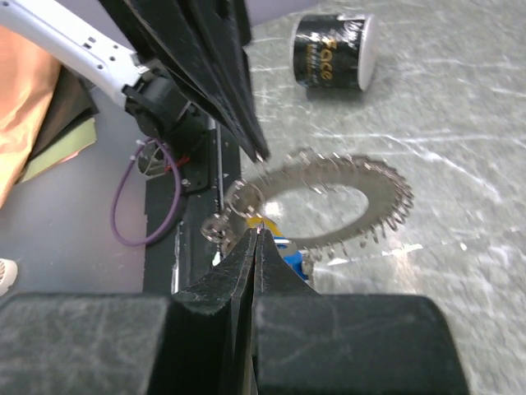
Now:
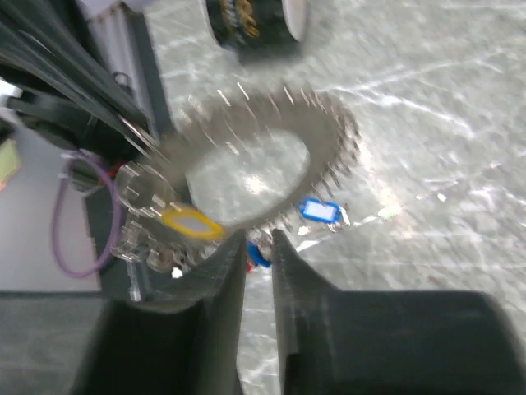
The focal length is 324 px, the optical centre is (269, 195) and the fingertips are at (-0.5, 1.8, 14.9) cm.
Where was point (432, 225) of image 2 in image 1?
[451, 268]
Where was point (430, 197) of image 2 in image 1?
[453, 244]
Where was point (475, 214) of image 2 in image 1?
[490, 267]
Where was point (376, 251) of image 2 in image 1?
[397, 280]
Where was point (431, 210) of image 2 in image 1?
[452, 255]
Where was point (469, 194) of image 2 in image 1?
[488, 249]
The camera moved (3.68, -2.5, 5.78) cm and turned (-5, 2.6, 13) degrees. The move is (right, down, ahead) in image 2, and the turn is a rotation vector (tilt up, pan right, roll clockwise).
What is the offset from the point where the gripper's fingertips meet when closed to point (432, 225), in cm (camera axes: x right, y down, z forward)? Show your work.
Match in image 1: (451, 268)
Lens distortion: small
Without the rotation = (451, 268) rotated by (5, -2.6, -13) degrees = (439, 198)
Parallax in y = 198 - 225 = -27 px
Pixels from centre = 198 - 195 = 3 px
Depth = (focal length * move down - pixels from centre * move ahead) / parallax = (324 * (-2.5) - 3 * 5.78) / (-27) = (-810 - 17.34) / (-27) = -827.34 / (-27) = 30.6 cm
Right of the camera ≈ 15.6 cm
Down from the camera ≈ 2.9 cm
Offset = (right, down, depth) - fingertips = (15.6, 2.9, 30.6) - (-0.5, 1.8, 14.9) = (16.1, 1.1, 15.7) cm
Between the fingers? no
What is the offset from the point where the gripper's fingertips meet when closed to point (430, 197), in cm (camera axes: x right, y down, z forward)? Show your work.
Match in image 1: (453, 244)
Lens distortion: small
Without the rotation = (453, 244) rotated by (5, -2.6, -13) degrees = (436, 175)
Parallax in y = 175 - 197 = -22 px
Pixels from centre = 175 - 195 = -20 px
Depth = (focal length * move down - pixels from centre * move ahead) / parallax = (324 * (-2.5) - (-20) * 5.78) / (-22) = (-810 - (-115.6)) / (-22) = -694.4 / (-22) = 31.6 cm
Right of the camera ≈ 15.9 cm
Down from the camera ≈ 0.1 cm
Offset = (right, down, depth) - fingertips = (15.9, 0.1, 31.6) - (-0.5, 1.8, 14.9) = (16.4, -1.7, 16.7) cm
Between the fingers? no
